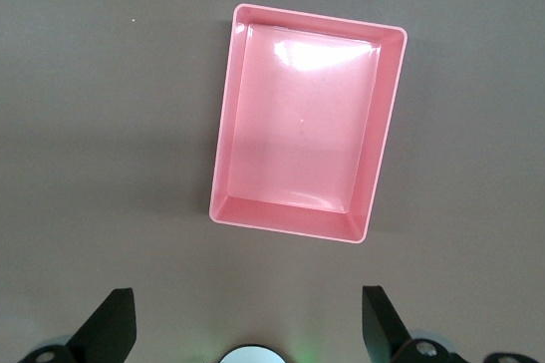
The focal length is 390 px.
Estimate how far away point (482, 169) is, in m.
0.659
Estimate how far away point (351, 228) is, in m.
0.629
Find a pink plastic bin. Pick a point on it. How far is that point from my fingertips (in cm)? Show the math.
Where the fingertips would meet: at (248, 293), depth ≈ 16.4 cm
Pink plastic bin: at (313, 79), depth ≈ 63.8 cm
Forward = object depth − fingertip depth = 63.8 − 16.4 = 47.4 cm
Right of the fingertips ≈ 7.5 cm
Down from the fingertips ≈ -18.2 cm
Straight-line distance = √(forward² + right² + down²) = √(47.4² + 7.5² + (-18.2)²) = 51.3 cm
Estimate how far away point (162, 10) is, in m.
0.624
